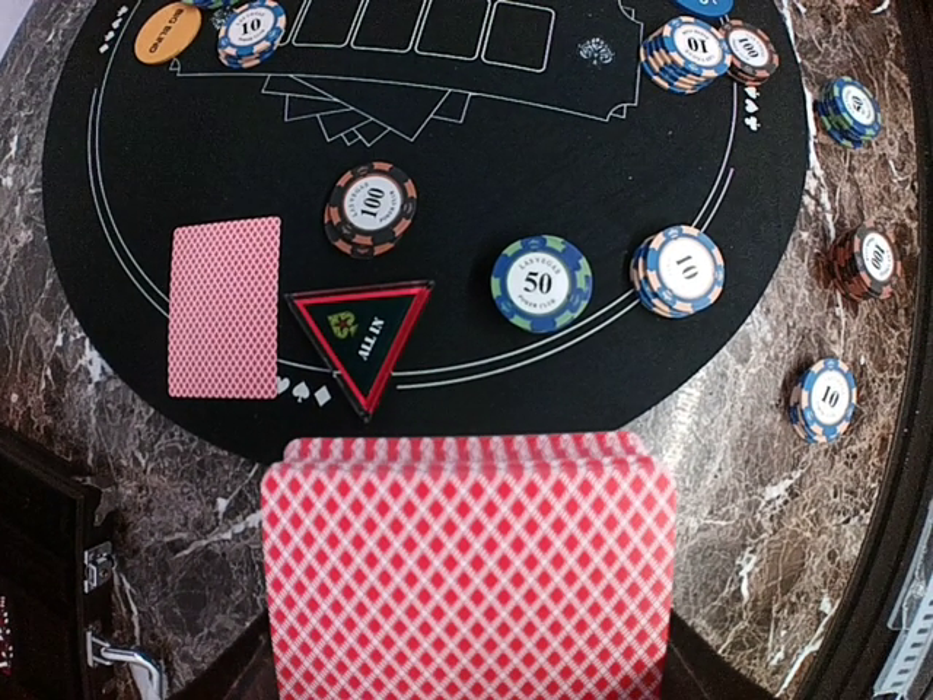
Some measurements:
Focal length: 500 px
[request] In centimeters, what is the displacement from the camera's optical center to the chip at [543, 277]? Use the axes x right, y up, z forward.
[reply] (3.7, 3.1, 20.5)
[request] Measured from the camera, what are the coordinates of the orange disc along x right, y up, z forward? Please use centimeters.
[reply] (-17.7, 20.1, 23.2)
